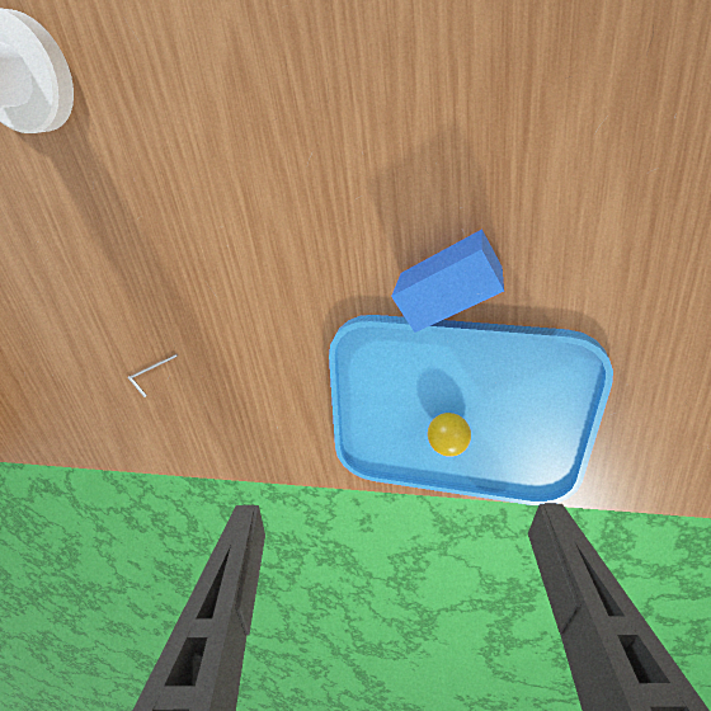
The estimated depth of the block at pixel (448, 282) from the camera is 14.1 in.
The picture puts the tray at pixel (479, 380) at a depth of 17.8 in.
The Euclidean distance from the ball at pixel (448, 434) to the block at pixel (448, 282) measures 6.2 in.
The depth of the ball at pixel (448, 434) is 17.5 in.
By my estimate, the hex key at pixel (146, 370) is 21.5 in from the camera.
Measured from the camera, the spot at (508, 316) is 16.3 in away.
